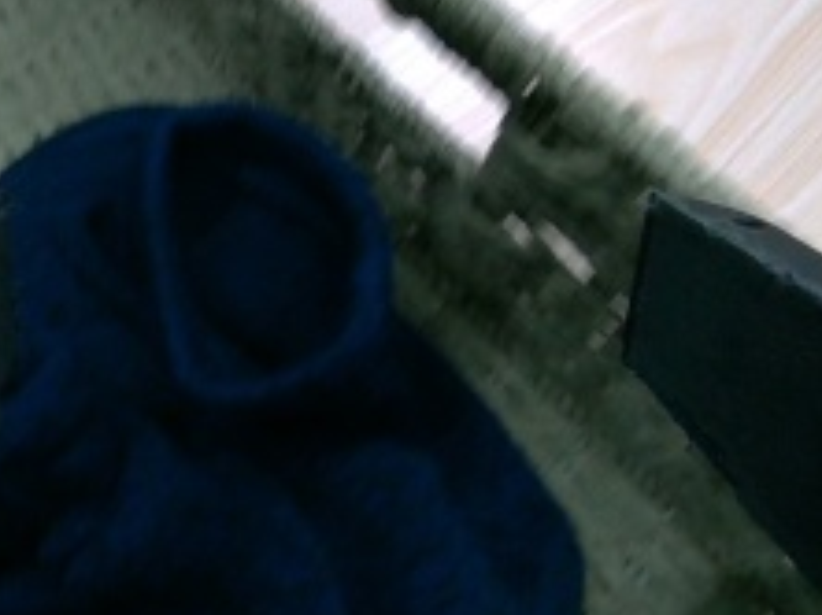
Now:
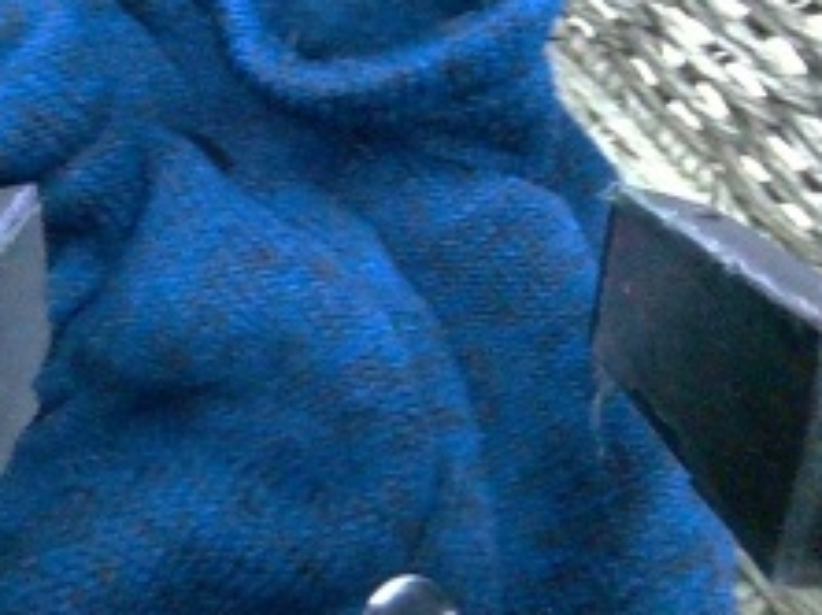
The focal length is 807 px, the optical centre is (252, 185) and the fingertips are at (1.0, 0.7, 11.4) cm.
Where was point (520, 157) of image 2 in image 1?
[387, 428]
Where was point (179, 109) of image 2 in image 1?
[151, 393]
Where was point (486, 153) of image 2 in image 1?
[361, 428]
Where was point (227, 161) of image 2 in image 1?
[181, 436]
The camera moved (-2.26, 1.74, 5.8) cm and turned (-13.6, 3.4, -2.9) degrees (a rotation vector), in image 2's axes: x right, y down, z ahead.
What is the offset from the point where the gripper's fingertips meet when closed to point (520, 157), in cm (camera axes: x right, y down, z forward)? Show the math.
Match in image 1: (387, 428)
Lens distortion: small
Without the rotation = (387, 428) rotated by (13.6, -3.4, 2.9) degrees = (326, 233)
Disparity in x = 326 - 520 = -194 px
Pixels from centre = 326 - 252 = 74 px
Depth = (focal length · move right - pixels from centre · move ahead) / disparity = (807 · (-2.26) - 74 · 5.8) / (-194) = (-1823.82 - 429.2) / (-194) = -2253.02 / (-194) = 11.6 cm
Right of the camera = (x - centre x) · depth / focal length = (520 - 252) · 11.6 / 807 = 3.9 cm
Down from the camera = (y - centre y) · depth / focal length = (157 - 185) · 11.6 / 807 = -0.4 cm
From the fingertips = (right, down, depth) - fingertips = (3.9, -0.4, 11.6) - (1.0, 0.7, 11.4) = (2.9, -1.1, 0.2) cm
Between the fingers? maybe
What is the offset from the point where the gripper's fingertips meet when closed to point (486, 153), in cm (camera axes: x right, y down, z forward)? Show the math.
Match in image 1: (361, 428)
Lens distortion: small
Without the rotation = (361, 428) rotated by (13.6, -3.4, 2.9) degrees = (302, 232)
Disparity in x = 302 - 486 = -184 px
Pixels from centre = 302 - 252 = 50 px
Depth = (focal length · move right - pixels from centre · move ahead) / disparity = (807 · (-2.26) - 50 · 5.8) / (-184) = (-1823.82 - 290) / (-184) = -2113.82 / (-184) = 11.5 cm
Right of the camera = (x - centre x) · depth / focal length = (486 - 252) · 11.5 / 807 = 3.3 cm
Down from the camera = (y - centre y) · depth / focal length = (153 - 185) · 11.5 / 807 = -0.5 cm
From the fingertips = (right, down, depth) - fingertips = (3.3, -0.5, 11.5) - (1.0, 0.7, 11.4) = (2.3, -1.2, 0.1) cm
Between the fingers? maybe
